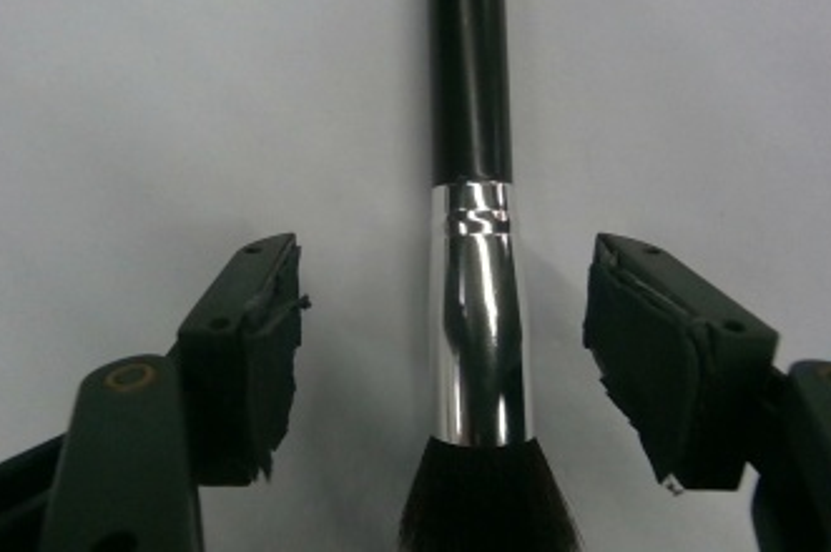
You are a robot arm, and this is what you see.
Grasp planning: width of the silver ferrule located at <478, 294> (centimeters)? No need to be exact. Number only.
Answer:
2
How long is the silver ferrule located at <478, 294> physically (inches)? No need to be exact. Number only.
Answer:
2
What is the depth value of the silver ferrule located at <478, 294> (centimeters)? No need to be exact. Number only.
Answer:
10
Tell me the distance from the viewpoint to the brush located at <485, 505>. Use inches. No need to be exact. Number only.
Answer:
4
